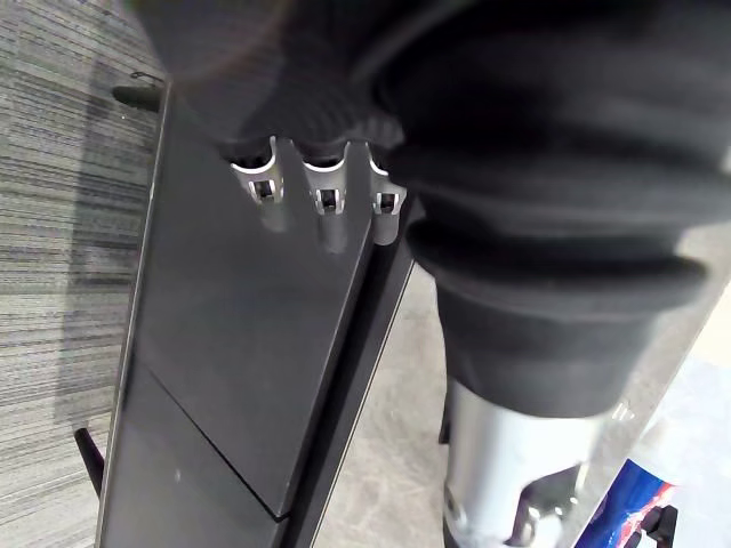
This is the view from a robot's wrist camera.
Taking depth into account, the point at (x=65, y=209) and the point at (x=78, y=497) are 64.9 cm apart.
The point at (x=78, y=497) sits 75.5 cm from the camera.
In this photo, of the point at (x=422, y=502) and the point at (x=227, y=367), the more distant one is the point at (x=227, y=367).
